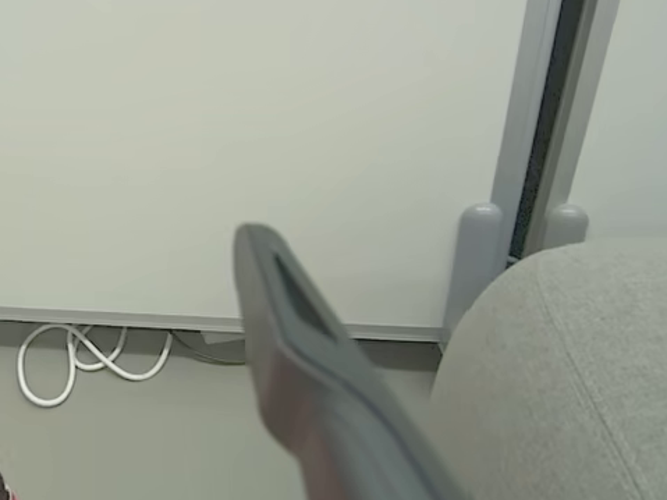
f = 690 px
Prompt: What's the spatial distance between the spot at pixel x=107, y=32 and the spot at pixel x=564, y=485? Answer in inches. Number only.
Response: 21.0

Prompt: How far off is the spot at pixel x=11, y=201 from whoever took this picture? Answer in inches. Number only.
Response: 28.6

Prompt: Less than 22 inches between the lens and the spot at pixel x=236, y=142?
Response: no

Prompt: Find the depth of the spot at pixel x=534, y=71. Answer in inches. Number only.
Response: 28.4

